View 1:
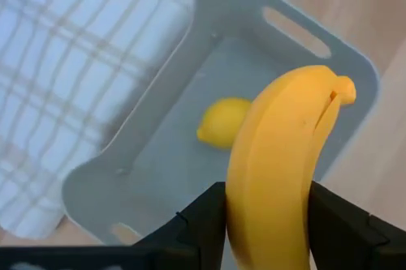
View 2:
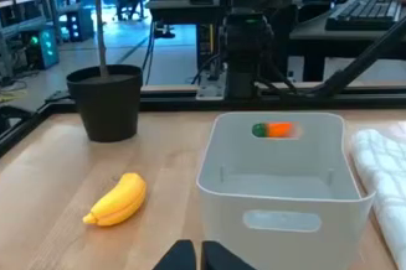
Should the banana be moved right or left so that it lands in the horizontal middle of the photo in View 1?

Left

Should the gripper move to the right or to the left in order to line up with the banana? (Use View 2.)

Left

